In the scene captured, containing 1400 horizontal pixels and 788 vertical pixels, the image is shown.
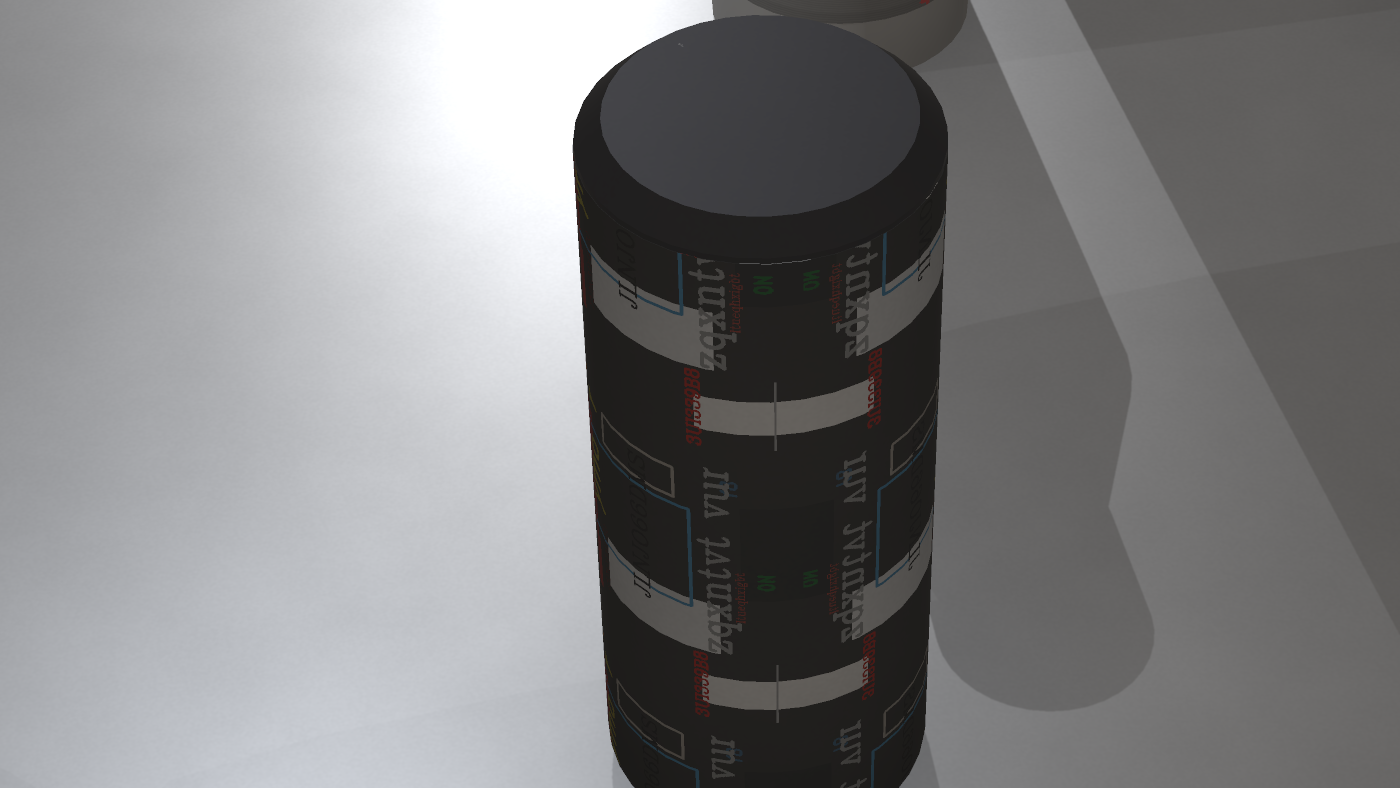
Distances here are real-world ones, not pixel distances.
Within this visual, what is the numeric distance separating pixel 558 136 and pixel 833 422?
0.214m

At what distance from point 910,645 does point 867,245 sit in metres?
0.092

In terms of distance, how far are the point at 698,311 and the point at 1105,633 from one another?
14.5 centimetres

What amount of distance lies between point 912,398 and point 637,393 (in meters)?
0.040

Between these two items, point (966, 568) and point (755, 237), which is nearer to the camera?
point (755, 237)

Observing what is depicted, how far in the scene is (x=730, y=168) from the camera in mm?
452

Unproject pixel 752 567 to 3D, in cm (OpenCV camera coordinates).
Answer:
(0.8, 2.6, 48.7)

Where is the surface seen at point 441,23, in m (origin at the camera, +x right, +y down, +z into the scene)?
(-0.055, -0.079, 0.698)

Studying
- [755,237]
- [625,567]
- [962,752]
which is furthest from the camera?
[962,752]

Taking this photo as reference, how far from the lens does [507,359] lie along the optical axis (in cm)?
62.2

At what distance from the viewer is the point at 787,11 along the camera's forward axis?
0.671 m

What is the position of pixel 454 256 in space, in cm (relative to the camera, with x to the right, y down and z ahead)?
(-4.8, -2.7, 64.3)

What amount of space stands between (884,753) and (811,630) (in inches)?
1.57

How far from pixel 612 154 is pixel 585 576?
0.466 feet

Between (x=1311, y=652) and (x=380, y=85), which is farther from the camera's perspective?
(x=380, y=85)

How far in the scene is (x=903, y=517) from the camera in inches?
19.42

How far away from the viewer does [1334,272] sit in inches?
24.97

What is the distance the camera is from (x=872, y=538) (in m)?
0.490

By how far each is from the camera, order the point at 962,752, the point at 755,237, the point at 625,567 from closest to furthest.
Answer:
1. the point at 755,237
2. the point at 625,567
3. the point at 962,752

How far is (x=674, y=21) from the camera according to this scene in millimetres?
696

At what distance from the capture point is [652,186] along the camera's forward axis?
1.475ft

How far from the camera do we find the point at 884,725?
0.523m
